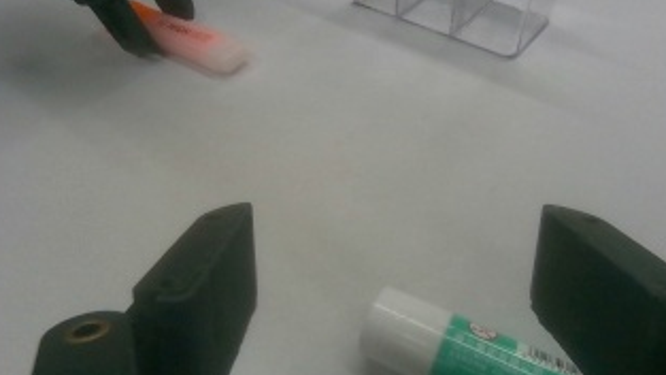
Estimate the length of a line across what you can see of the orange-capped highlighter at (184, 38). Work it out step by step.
Physical size ≈ 2.2 cm
Edges: (178, 55), (191, 24)
Size in pixels = √((191 − 178)² + (55 − 24)²) = 34 px
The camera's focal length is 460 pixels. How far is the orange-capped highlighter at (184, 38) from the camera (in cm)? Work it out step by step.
Depth = focal length × physical size ÷ size in pixels = 460 × 2.2 ÷ 34 = 29.8 cm
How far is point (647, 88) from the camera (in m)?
0.258
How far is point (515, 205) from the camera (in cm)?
21.1
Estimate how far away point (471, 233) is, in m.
0.202
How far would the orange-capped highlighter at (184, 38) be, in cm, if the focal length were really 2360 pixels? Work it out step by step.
Depth = focal length × physical size ÷ size in pixels = 2360 × 2.2 ÷ 34 = 152.7 cm
